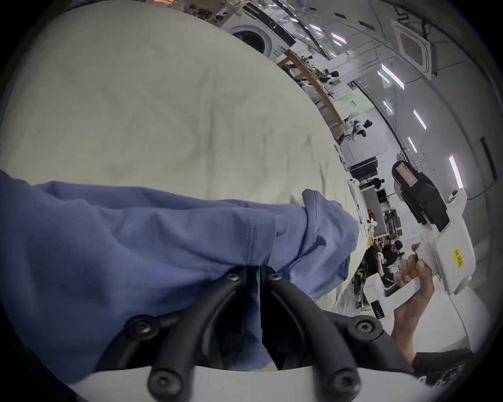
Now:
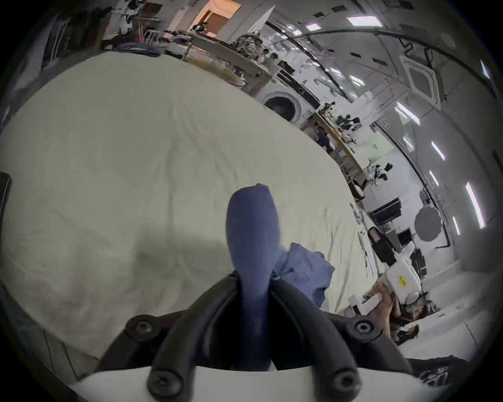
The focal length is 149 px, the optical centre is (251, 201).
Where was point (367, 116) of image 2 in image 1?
[346, 73]
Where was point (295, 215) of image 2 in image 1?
[256, 124]
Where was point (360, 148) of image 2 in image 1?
[338, 102]
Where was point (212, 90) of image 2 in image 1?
out of view
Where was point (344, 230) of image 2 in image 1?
[335, 172]
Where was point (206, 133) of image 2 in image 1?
out of view
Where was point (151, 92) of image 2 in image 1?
out of view
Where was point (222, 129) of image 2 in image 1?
out of view
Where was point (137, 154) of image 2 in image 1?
out of view
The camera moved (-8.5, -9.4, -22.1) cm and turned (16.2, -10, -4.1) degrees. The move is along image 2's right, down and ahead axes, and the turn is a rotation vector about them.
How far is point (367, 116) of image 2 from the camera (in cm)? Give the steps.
In image 1: (346, 73)
Lens distortion: too large to triangulate
Depth by eye ≈ 453.6 cm
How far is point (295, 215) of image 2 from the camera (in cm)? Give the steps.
In image 1: (256, 124)
Lens distortion: too large to triangulate
Depth by eye ≈ 44.0 cm
